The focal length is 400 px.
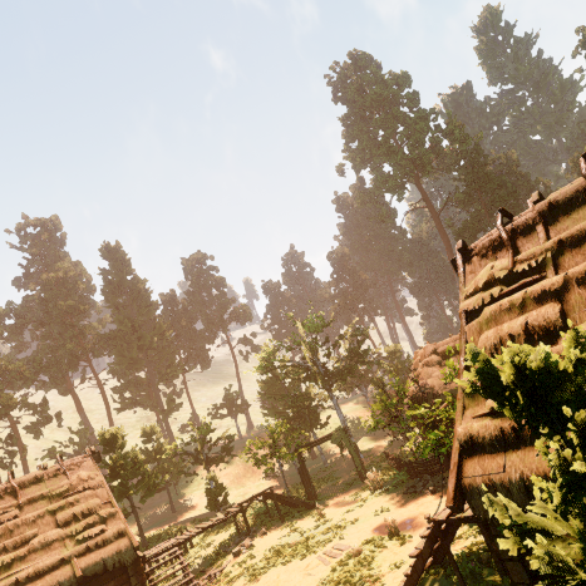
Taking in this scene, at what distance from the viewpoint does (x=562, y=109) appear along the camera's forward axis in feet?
258

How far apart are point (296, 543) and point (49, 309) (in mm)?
48528

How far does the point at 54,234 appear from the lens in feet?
213

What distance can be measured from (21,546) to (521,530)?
19.2 meters

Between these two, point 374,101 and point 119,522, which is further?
point 374,101

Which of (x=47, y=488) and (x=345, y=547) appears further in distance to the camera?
(x=47, y=488)

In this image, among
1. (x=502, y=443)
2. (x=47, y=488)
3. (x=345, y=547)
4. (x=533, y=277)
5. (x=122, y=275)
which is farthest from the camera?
(x=122, y=275)

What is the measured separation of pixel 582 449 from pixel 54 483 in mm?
21916

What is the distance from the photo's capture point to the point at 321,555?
16001mm

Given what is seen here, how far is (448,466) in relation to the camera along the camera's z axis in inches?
560

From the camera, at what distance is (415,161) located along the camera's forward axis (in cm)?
5871

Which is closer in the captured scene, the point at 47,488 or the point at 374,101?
the point at 47,488

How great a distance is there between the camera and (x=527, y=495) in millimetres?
5791

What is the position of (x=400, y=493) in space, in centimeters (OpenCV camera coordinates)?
(550, 1018, 1977)

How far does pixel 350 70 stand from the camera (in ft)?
217

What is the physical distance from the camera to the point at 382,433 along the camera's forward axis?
142 feet

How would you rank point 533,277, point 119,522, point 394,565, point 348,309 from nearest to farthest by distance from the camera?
point 533,277
point 394,565
point 119,522
point 348,309

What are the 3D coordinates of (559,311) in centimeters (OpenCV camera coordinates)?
(469, 33, 687)

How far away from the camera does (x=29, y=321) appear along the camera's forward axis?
57.1 meters

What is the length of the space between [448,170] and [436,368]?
45.3 meters

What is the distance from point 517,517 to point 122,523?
18.0 m

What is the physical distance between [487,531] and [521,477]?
1686mm

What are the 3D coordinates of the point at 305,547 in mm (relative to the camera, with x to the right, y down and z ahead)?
(586, 11339, 17444)
